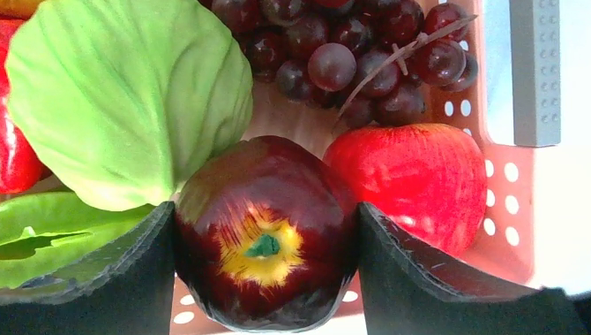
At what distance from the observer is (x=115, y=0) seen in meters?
0.131

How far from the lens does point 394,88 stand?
0.566 feet

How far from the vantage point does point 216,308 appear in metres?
0.111

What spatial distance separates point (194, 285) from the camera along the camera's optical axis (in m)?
0.115

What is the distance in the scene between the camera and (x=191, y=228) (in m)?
0.114

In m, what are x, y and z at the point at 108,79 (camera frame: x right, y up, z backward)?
(-0.064, 0.030, -0.126)

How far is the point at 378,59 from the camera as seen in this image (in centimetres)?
16.4

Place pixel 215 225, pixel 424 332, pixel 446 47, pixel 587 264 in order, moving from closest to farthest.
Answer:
pixel 424 332 < pixel 215 225 < pixel 446 47 < pixel 587 264

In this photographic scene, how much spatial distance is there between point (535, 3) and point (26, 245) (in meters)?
0.247

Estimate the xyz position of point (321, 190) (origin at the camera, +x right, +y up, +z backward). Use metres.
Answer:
(0.008, -0.007, -0.122)

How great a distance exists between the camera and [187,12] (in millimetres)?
139

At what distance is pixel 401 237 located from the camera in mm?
107

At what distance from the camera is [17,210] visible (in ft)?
0.578

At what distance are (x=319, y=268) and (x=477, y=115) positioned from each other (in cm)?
12.5

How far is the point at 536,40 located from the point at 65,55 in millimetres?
175

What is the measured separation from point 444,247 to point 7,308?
0.159m

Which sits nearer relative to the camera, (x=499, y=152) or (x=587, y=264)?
(x=499, y=152)

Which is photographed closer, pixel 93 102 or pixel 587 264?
pixel 93 102

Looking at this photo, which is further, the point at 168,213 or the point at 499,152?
the point at 499,152

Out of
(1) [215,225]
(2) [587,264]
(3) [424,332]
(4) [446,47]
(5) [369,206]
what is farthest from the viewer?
(2) [587,264]

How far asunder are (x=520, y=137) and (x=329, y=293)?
0.361ft

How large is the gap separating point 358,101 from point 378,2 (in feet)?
0.138

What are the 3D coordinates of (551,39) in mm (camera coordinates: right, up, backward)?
(100, 50, -153)
